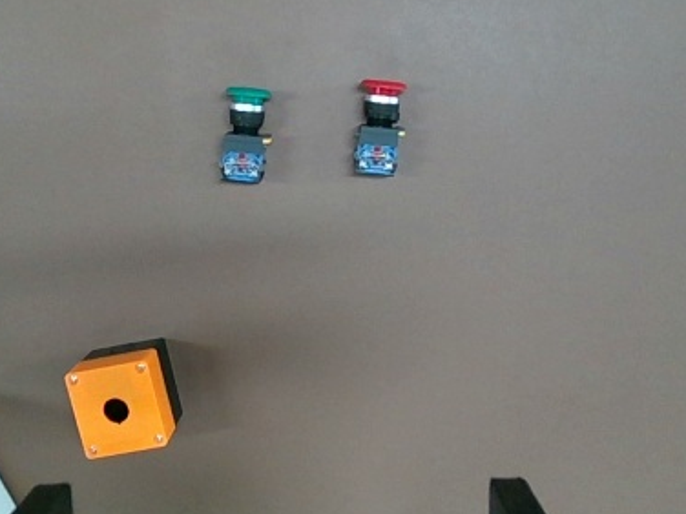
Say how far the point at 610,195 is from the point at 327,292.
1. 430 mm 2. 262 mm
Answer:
2. 262 mm
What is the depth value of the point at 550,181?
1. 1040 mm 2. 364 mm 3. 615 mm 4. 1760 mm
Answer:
3. 615 mm
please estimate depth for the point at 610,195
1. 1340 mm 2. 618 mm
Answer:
2. 618 mm
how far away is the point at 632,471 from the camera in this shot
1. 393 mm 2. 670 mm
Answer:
2. 670 mm
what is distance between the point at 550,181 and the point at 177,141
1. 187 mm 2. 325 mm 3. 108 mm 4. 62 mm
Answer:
2. 325 mm
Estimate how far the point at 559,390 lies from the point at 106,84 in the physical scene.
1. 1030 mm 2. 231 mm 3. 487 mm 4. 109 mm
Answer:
3. 487 mm
